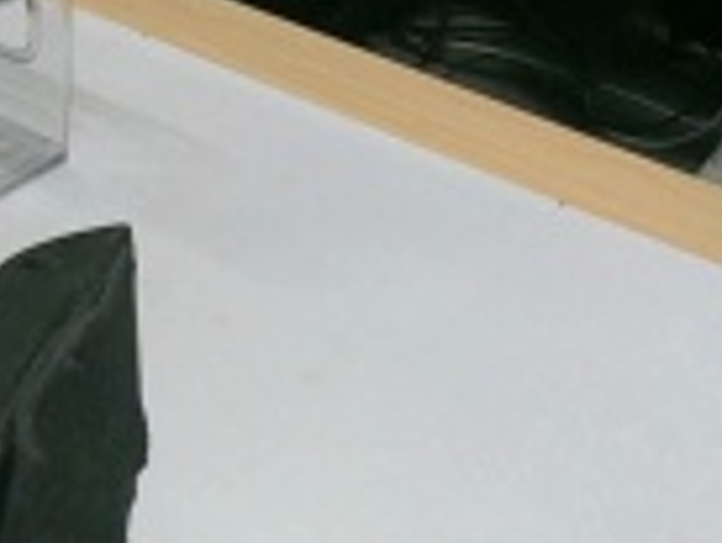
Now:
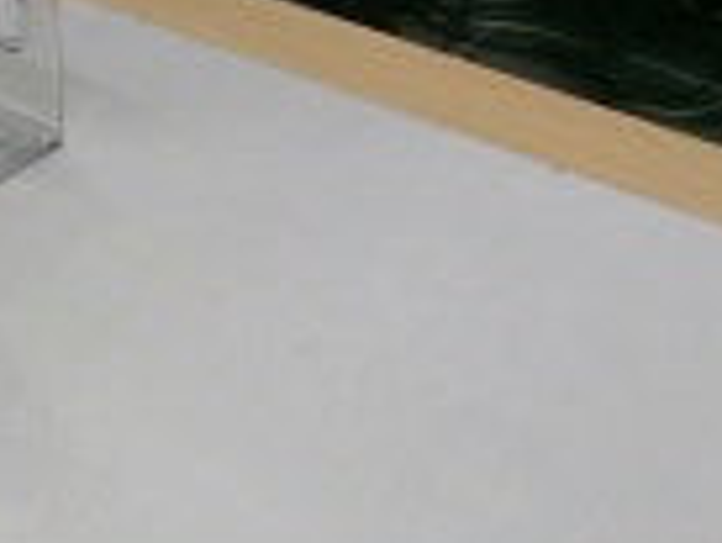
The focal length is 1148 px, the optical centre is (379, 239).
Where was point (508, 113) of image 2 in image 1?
[506, 144]
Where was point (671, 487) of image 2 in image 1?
[675, 528]
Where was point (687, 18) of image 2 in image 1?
[661, 49]
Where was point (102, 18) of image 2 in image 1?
[104, 31]
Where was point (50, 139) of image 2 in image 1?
[53, 153]
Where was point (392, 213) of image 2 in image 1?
[396, 241]
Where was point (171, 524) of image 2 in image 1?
out of view
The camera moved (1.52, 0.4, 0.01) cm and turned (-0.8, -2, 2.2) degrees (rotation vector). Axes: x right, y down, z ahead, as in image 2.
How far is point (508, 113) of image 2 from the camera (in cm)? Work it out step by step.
In image 1: (506, 144)
Lens distortion: small
Corrected for the turn = (506, 144) rotated by (0.8, 2, -2.2) degrees = (543, 122)
Parallax in x = 543 - 508 = 35 px
Pixels from centre = 543 - 379 = 164 px
Depth = (focal length × move right - pixels from centre × move ahead) / parallax = (1148 × 1.52 - 164 × 0.01) / 35 = (1744.96 - 1.64) / 35 = 1743.32 / 35 = 49.8 cm
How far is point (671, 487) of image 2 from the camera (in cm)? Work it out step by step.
In image 1: (675, 528)
Lens distortion: small
Corrected for the turn = (675, 528) rotated by (0.8, 2, -2.2) degrees = (728, 501)
Parallax in x = 728 - 671 = 57 px
Pixels from centre = 728 - 379 = 349 px
Depth = (focal length × move right - pixels from centre × move ahead) / parallax = (1148 × 1.52 - 349 × 0.01) / 57 = (1744.96 - 3.49) / 57 = 1741.47 / 57 = 30.6 cm
